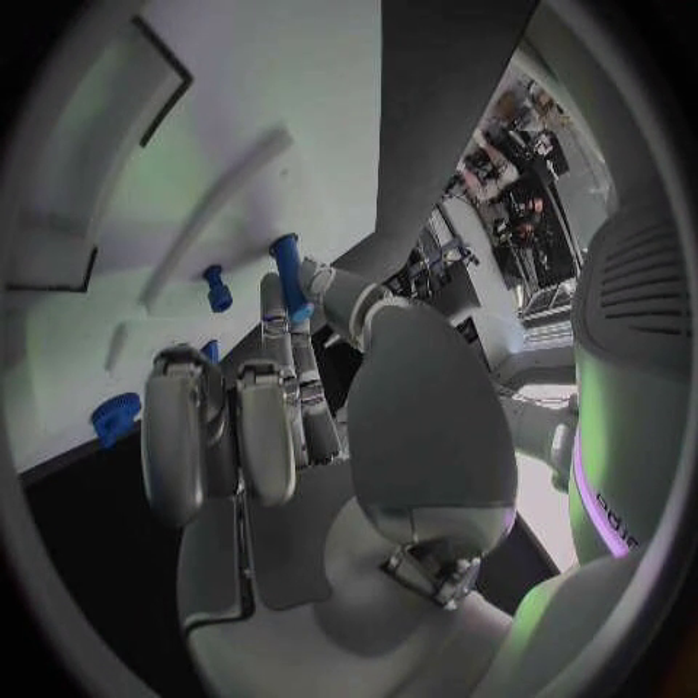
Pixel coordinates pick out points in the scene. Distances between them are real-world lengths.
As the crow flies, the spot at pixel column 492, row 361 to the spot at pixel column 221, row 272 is 360.2 cm.
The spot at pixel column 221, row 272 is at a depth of 10.5 cm.
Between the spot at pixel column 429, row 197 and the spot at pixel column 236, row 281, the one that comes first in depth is the spot at pixel column 236, row 281.
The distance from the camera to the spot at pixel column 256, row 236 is 10.2 cm.
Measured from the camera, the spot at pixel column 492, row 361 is 268.8 cm away.
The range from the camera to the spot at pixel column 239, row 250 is 10.1 cm.
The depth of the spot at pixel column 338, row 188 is 11.8 cm.
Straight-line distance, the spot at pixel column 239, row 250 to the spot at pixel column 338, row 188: 7.3 cm.
